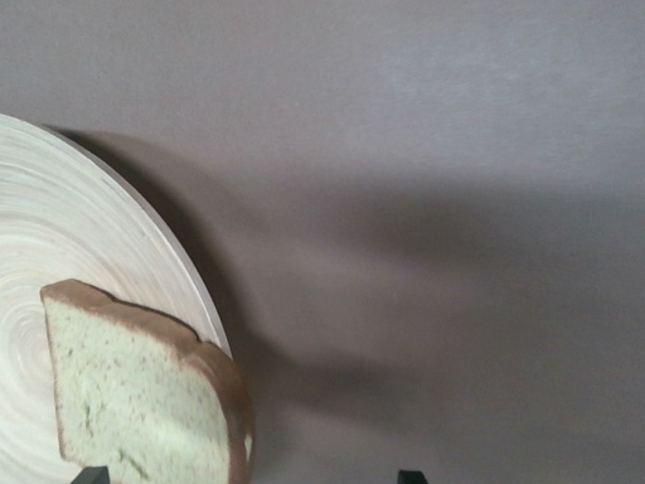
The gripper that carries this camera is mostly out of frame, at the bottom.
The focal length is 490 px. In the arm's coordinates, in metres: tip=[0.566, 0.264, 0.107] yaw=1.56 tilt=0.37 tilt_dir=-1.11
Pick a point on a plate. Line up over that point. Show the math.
Plate: pixel (0, 211)
Spot straight below the gripper: (332, 364)
Offset right in the picture ≈ -0.192 m
Offset up in the picture ≈ 0.078 m
Picture right, in the arm's axes = (cos(yaw), sin(yaw)) = (cos(1.56), sin(1.56)) = (0.011, 1.000)
Picture up, in the arm's axes = (-sin(yaw), cos(yaw)) = (-1.000, 0.011)
Move = offset right × picture right + offset up × picture up = -0.192 × (0.011, 1.000) + 0.078 × (-1.000, 0.011) = (-0.080, -0.191) m
Goal = tip + move = (0.566, 0.264) + (-0.080, -0.191) = (0.486, 0.073) m
Length of the move = √((-0.080)² + (-0.191)²) = 0.207 m
Lined up to begin with (within 0.02 m)? 0.207 ≥ 0.02, so no
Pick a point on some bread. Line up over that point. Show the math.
Bread: pixel (154, 406)
Spot straight below the gripper: (332, 364)
Offset right in the picture ≈ -0.086 m
Offset up in the picture ≈ -0.020 m
Picture right, in the arm's axes = (cos(yaw), sin(yaw)) = (cos(1.56), sin(1.56)) = (0.011, 1.000)
Picture up, in the arm's axes = (-sin(yaw), cos(yaw)) = (-1.000, 0.011)
Move = offset right × picture right + offset up × picture up = -0.086 × (0.011, 1.000) + (-0.020) × (-1.000, 0.011) = (0.019, -0.086) m
Goal = tip + move = (0.566, 0.264) + (0.019, -0.086) = (0.585, 0.178) m
Length of the move = √(0.019² + (-0.086)²) = 0.088 m
Lined up to begin with (within 0.02 m)? 0.088 ≥ 0.02, so no
